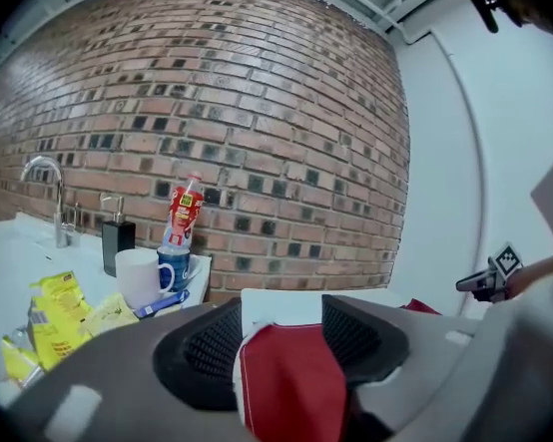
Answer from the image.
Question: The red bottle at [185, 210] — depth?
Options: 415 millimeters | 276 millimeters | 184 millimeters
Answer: 276 millimeters

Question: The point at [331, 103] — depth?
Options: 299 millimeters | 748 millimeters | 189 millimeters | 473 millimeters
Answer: 473 millimeters

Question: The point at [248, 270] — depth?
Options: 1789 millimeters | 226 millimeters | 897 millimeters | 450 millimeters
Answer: 450 millimeters

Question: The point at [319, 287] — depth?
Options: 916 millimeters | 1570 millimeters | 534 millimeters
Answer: 534 millimeters

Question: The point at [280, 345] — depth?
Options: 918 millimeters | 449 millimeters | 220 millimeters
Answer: 220 millimeters

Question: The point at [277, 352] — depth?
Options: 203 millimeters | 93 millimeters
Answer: 203 millimeters

